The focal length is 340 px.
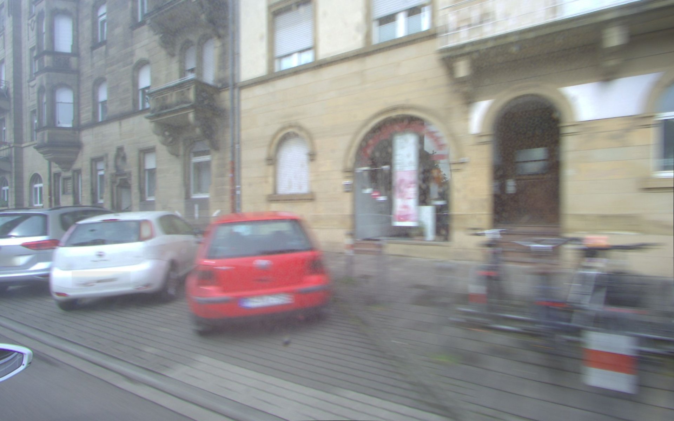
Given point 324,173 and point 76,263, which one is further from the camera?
point 324,173

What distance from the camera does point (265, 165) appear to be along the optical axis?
11203mm

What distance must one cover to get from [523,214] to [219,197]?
986 centimetres

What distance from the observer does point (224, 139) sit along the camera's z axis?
40.1 ft

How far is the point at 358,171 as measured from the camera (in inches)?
383

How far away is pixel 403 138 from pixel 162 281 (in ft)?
21.6

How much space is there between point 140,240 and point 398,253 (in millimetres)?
5841

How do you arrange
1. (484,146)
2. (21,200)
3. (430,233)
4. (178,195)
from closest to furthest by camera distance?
(484,146), (430,233), (178,195), (21,200)

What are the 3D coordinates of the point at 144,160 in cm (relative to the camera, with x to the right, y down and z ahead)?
(-844, -238, 1508)

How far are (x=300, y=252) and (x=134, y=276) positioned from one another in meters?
2.93

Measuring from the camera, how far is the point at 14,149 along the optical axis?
21.4m

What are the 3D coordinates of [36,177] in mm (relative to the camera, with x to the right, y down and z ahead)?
(-18497, -2326, 21179)

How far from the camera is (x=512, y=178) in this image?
10.0m

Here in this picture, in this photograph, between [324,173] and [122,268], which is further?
[324,173]

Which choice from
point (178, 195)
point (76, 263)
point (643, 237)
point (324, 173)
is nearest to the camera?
point (76, 263)

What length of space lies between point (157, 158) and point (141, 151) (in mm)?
1427

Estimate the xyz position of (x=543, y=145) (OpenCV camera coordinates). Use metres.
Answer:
(5.73, -1.91, 9.59)

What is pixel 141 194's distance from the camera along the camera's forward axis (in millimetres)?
14984

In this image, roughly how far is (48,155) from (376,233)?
709 inches

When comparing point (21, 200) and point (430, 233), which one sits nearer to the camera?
point (430, 233)

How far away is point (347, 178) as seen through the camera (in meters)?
9.63

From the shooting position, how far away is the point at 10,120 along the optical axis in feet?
71.3

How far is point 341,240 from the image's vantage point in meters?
9.74
